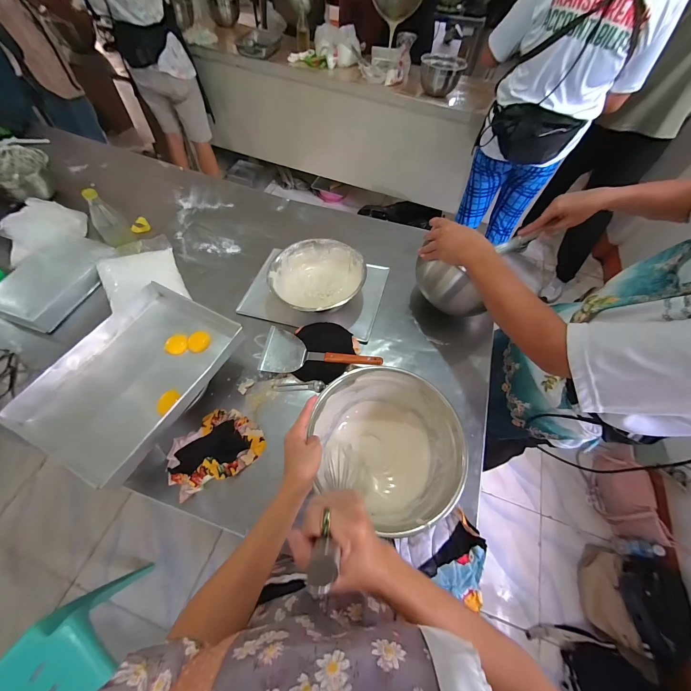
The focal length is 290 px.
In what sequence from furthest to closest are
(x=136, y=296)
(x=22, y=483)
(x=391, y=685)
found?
(x=22, y=483), (x=136, y=296), (x=391, y=685)

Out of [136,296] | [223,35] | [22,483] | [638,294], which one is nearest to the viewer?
[638,294]

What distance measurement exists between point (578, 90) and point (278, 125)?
1.670 m

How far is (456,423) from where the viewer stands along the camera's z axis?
48.0cm

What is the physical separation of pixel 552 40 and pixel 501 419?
118.8 cm

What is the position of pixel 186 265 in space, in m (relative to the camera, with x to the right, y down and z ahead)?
(-0.437, -0.220, 0.808)

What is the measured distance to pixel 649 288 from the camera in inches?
18.30

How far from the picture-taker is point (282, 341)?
0.689m

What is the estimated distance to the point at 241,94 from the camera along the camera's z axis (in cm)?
180.0

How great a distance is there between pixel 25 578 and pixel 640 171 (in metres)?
2.944

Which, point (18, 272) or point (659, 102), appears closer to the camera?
point (18, 272)

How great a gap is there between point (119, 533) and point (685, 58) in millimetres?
2709

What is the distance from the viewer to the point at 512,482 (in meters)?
1.314

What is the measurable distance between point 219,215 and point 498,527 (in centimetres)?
161.5

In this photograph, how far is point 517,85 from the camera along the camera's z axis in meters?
1.023

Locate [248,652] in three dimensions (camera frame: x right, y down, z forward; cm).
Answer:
(-6.8, 21.3, 20.4)

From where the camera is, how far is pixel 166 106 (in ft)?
5.379

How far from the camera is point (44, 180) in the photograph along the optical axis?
0.856 m

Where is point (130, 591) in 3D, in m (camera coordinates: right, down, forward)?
(-0.726, 0.829, 0.991)

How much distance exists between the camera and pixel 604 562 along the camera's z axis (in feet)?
3.641

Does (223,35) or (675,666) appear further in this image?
(223,35)

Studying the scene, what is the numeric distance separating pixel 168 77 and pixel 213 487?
1.930 m

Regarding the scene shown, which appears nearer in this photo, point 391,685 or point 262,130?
point 391,685
